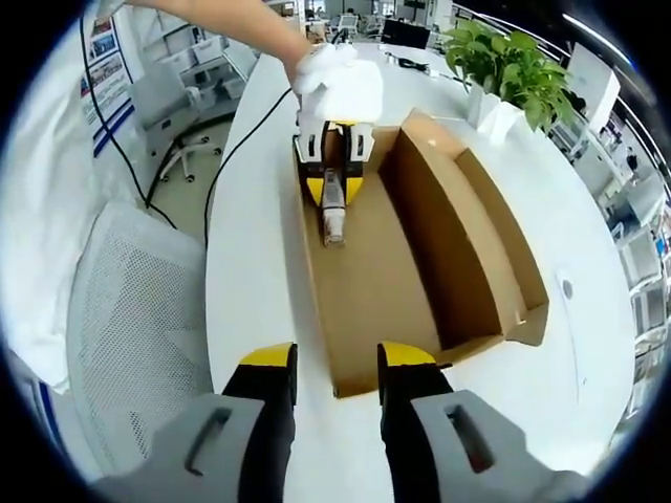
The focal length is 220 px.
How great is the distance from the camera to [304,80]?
142 millimetres

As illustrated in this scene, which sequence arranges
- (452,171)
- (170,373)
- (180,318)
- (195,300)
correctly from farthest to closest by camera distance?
(452,171)
(195,300)
(180,318)
(170,373)

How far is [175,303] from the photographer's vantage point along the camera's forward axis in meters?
0.221

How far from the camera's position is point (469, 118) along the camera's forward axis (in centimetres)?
45.5

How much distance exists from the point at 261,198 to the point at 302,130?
144mm

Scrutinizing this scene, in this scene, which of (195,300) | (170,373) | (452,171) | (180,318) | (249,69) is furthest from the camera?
(249,69)

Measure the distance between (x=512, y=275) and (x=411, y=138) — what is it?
241 mm

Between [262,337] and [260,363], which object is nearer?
[260,363]

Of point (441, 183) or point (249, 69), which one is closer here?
point (441, 183)

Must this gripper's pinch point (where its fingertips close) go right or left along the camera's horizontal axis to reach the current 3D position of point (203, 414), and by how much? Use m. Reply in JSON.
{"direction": "left", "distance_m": 0.053}

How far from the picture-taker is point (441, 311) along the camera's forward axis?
9.49 inches

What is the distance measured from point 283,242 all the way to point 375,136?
0.640 feet

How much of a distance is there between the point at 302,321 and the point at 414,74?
93.6 centimetres

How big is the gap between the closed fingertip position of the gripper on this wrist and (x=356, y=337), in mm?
115

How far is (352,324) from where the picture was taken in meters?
0.240

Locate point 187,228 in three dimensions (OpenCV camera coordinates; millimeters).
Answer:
(-991, -127, 1219)

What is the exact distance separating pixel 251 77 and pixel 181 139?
1382 millimetres

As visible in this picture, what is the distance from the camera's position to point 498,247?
10.06 inches

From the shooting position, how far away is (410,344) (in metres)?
0.227

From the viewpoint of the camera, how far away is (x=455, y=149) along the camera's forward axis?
0.323 metres

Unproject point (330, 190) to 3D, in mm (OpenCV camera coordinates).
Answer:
(-8, -76, 284)

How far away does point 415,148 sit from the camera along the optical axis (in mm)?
254

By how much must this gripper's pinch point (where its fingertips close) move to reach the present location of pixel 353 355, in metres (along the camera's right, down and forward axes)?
(0.007, 0.064, 0.096)

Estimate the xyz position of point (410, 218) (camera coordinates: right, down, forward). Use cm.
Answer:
(10.4, -4.2, 29.9)

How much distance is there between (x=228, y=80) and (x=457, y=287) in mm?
2506

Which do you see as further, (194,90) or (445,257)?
(194,90)

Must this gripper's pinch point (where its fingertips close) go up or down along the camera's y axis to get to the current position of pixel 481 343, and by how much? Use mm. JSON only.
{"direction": "down", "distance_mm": 29}
